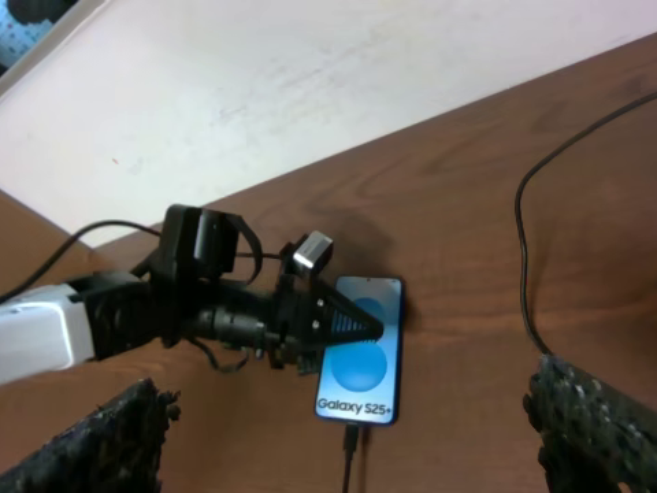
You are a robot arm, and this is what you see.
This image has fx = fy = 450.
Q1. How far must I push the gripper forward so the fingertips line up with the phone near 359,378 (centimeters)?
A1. 26.5cm

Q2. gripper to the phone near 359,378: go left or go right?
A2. Right

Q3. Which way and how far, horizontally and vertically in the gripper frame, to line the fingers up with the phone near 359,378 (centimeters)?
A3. 2.7cm right; 22.5cm down

